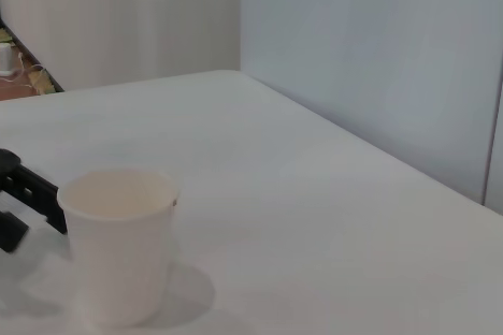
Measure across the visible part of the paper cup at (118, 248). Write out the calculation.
Actual size ~ 5.7 cm
Edge pixels: (71, 248), (169, 248)
Size in the image = 169 - 71 = 98 px
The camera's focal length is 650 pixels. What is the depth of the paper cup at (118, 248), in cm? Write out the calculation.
Depth = focal length * actual size / size in the image = 650 * 5.7 / 98 = 37.8 cm
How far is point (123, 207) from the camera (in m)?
0.41
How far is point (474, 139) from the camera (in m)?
0.52
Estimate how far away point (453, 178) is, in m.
0.55
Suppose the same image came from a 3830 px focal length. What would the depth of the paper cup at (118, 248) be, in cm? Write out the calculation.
Depth = focal length * actual size / size in the image = 3830 * 5.7 / 98 = 222.8 cm
